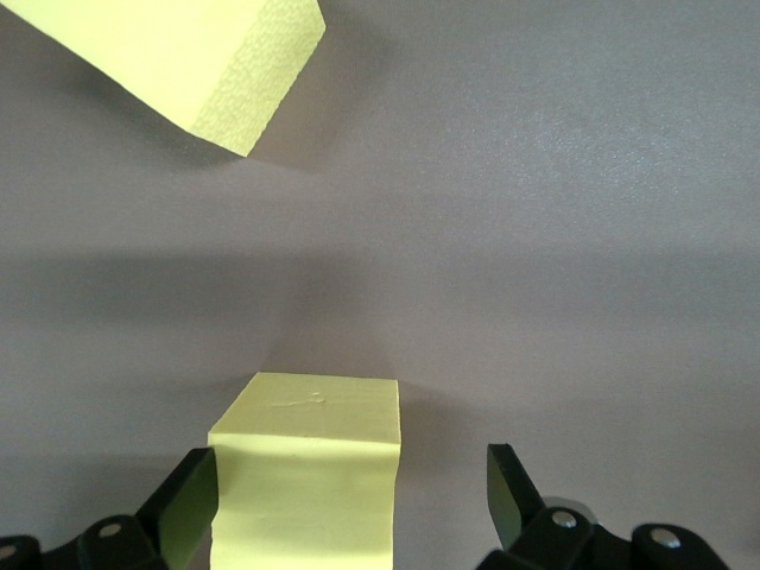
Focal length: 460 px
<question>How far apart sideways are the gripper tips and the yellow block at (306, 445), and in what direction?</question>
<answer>Left: 1.3 centimetres.</answer>
